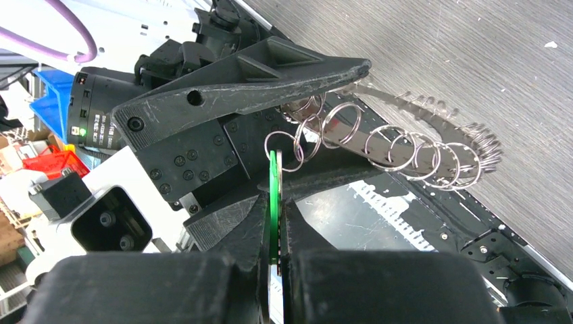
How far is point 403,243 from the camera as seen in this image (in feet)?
1.69

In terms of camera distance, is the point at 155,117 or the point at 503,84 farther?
the point at 503,84

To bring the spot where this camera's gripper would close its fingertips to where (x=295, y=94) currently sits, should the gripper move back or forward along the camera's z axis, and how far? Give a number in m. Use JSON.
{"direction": "back", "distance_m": 0.018}

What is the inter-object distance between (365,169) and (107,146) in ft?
0.60

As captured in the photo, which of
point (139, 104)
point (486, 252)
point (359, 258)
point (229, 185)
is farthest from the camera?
point (486, 252)

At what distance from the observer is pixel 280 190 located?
11.5 centimetres

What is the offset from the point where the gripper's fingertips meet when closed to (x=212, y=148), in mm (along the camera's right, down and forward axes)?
(-39, -29, 24)

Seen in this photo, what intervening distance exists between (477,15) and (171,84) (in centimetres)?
39.9

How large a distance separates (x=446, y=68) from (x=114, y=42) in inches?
16.85

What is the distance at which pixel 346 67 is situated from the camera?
0.410 ft

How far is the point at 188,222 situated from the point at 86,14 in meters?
0.31

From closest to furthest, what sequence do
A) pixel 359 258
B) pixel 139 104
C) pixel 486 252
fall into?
pixel 359 258
pixel 139 104
pixel 486 252

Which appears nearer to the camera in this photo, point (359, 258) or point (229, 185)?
point (359, 258)

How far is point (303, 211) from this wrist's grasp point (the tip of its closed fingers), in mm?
463

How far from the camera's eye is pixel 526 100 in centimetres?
36.6

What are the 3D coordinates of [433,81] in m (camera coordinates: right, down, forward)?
(0.214, -0.120, 0.412)

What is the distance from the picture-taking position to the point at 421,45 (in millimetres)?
405

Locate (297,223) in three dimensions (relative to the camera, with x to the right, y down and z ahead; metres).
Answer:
(0.005, 0.020, 0.101)

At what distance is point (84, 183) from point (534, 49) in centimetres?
47.7

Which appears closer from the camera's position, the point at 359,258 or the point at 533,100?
the point at 359,258

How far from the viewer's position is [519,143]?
1.260ft

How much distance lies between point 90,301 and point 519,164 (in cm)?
49.7

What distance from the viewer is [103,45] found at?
0.33 metres

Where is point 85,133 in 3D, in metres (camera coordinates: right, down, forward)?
(-0.140, -0.023, 0.206)

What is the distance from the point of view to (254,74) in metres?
0.16

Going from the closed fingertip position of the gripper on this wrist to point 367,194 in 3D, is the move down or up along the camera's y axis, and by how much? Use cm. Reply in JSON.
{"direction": "down", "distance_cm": 3.3}

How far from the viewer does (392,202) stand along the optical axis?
0.50m
